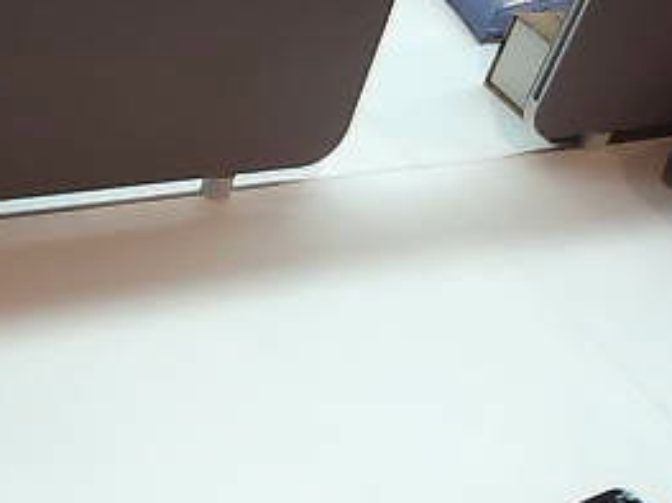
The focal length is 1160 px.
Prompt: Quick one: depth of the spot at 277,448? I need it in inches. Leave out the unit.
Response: 27.4

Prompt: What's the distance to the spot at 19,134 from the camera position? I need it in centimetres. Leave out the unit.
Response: 73.7

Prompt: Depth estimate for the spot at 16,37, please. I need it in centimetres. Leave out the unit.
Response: 68.5

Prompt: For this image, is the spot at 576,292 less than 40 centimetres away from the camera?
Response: no

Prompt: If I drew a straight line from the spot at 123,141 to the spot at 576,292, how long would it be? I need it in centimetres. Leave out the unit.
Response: 37.4

